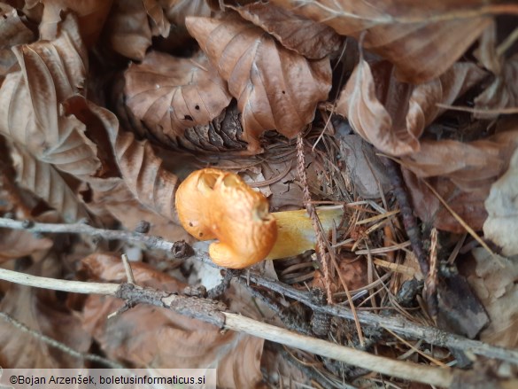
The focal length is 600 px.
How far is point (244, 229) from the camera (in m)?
0.243
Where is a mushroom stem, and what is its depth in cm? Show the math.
Position in the image: (301, 230)
Endpoints: (266, 258), (343, 207)
Span in pixels = sqrt((343 - 266)^2 + (258 - 207)^2) = 92 px
True span: about 4.6 cm
Distance from the camera = focal length * true span / span in pixels = 600 * 4.6 / 92 = 30.0 cm
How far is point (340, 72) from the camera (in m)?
0.282
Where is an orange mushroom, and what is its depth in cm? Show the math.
Position in the image: (243, 220)
Endpoints: (175, 200), (315, 241)
Span in pixels = sqrt((315 - 175)^2 + (241 - 200)^2) = 146 px
True span: about 6.2 cm
Distance from the camera = focal length * true span / span in pixels = 600 * 6.2 / 146 = 25.5 cm
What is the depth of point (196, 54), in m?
0.321
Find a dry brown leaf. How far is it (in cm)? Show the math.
Position in the image: (399, 104)
Endpoints: (337, 112), (483, 75)
Span in pixels = sqrt((483 - 337)^2 + (112 - 75)^2) = 151 px
True span: about 6.3 cm
Distance from the camera = focal length * true span / span in pixels = 600 * 6.3 / 151 = 25.0 cm
